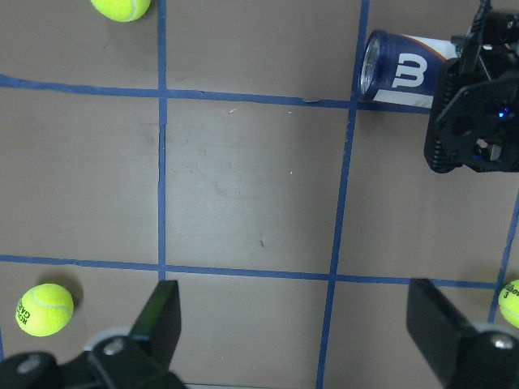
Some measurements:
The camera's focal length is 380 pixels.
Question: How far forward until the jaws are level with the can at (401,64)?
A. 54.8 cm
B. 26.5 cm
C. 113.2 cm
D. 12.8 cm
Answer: B

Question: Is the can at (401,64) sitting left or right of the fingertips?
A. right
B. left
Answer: A

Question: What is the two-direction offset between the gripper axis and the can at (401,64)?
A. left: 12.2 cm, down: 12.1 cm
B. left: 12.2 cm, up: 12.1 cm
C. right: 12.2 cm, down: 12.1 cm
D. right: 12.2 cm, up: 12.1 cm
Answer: D

